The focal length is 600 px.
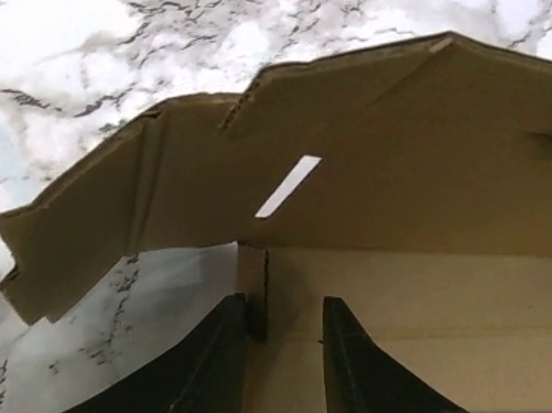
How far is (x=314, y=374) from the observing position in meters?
0.167

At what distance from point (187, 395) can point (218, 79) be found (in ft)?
0.338

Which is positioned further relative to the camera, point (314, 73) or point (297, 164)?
point (297, 164)

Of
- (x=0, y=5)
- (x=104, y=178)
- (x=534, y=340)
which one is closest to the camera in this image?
(x=104, y=178)

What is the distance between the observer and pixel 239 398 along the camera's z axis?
0.431ft

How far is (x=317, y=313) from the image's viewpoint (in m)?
0.167

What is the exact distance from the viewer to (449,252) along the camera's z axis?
176mm

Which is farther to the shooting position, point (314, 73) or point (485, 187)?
point (485, 187)

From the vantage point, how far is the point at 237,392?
0.128 metres

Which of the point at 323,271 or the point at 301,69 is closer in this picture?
the point at 301,69

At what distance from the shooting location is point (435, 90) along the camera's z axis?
77 mm

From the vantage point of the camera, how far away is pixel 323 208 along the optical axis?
0.134 meters

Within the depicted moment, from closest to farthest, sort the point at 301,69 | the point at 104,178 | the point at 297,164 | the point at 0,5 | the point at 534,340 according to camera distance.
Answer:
the point at 301,69, the point at 104,178, the point at 297,164, the point at 0,5, the point at 534,340

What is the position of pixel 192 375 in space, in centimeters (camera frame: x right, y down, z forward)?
(-1.3, 2.7, 9.3)

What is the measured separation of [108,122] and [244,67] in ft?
0.134

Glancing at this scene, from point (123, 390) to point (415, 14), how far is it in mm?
156

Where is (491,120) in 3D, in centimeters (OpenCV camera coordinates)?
(3.2, -1.3, 8.7)

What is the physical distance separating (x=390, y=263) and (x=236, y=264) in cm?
4.5

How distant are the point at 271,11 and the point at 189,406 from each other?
0.127 m

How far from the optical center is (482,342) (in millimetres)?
185

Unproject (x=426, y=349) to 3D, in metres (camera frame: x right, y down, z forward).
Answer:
(0.046, 0.044, 0.178)

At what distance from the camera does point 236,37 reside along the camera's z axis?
0.171 metres

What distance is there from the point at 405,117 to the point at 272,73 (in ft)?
0.081
